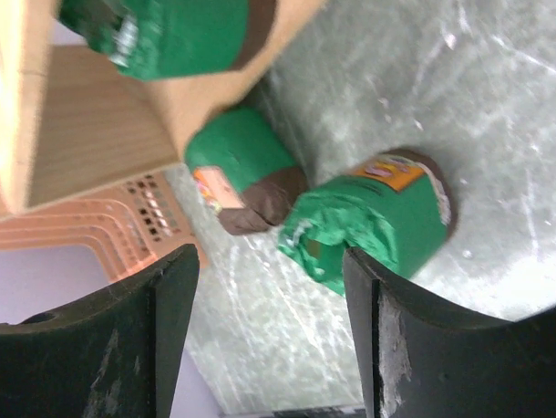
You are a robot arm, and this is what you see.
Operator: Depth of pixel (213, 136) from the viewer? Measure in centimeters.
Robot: 40 centimeters from the camera.
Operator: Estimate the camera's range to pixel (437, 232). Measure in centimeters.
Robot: Estimated at 31 centimeters.
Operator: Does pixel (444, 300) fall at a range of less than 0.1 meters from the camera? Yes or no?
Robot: Yes
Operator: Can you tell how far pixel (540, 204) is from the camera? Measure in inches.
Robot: The camera is 11 inches from pixel (540, 204).
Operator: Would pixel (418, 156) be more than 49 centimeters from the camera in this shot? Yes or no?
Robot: No
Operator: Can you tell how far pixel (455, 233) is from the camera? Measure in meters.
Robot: Maybe 0.35 meters.
